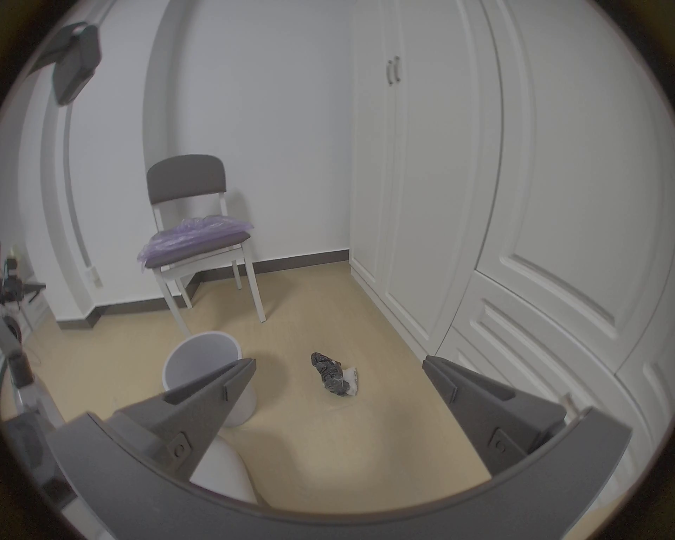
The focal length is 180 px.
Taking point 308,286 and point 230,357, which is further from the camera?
point 308,286

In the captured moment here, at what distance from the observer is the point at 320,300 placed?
1004 millimetres

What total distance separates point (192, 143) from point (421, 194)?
1219 mm

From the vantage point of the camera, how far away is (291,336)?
76.1cm

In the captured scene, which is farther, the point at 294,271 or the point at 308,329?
the point at 294,271

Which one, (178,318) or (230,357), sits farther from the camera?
(178,318)

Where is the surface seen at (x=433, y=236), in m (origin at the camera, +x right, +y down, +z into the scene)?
(0.291, -0.101, 0.503)

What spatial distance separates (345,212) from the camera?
126.6 centimetres

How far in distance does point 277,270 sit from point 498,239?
125.3cm

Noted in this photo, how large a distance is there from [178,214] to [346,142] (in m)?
1.161

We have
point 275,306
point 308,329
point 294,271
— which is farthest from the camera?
point 294,271

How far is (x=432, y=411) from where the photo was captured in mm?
463

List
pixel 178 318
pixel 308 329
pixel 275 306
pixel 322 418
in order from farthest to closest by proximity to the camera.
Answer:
pixel 275 306 → pixel 308 329 → pixel 178 318 → pixel 322 418

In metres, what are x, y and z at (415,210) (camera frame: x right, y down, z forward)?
(0.260, -0.199, 0.555)

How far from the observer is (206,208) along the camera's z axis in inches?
36.64

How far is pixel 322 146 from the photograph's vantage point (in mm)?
1004

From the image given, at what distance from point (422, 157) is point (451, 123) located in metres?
0.139

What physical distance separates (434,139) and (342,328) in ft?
2.619

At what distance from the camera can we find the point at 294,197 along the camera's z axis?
3.610 feet

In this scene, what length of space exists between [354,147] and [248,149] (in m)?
0.609

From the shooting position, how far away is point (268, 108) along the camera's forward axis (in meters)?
0.793

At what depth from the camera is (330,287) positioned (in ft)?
3.680

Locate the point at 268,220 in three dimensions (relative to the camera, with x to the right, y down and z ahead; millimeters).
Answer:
(-448, -321, 1112)
